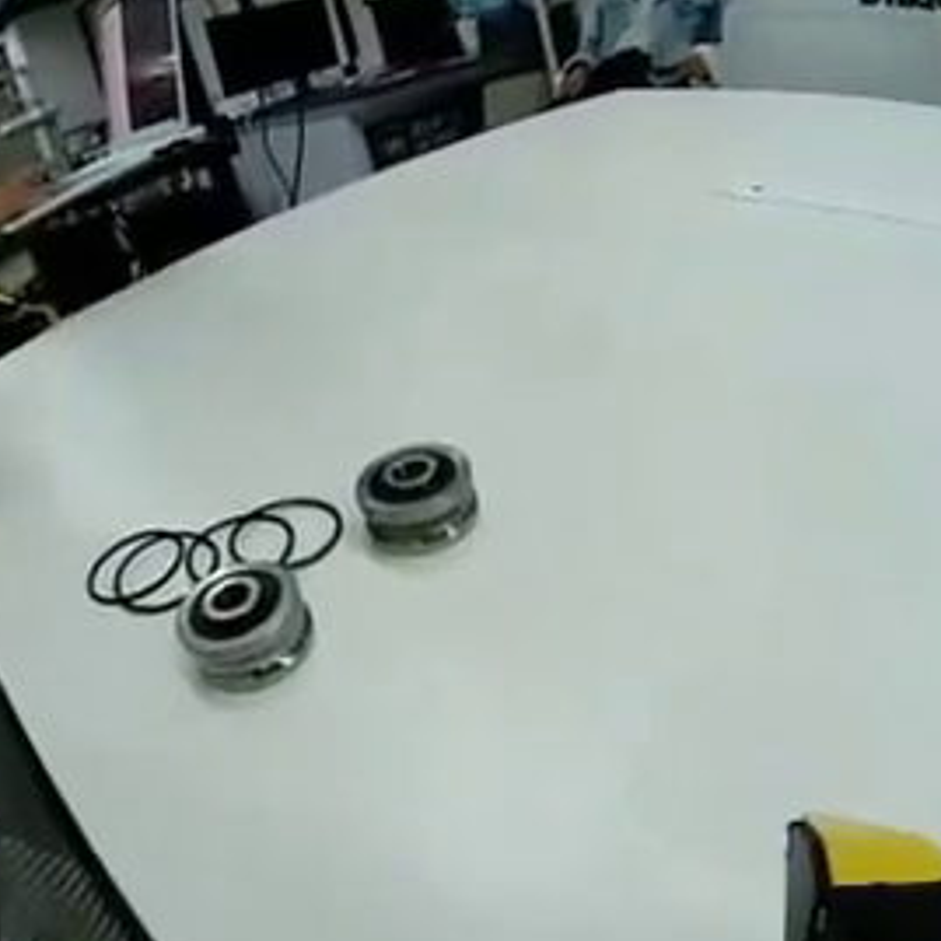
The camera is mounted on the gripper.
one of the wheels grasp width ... 39 mm
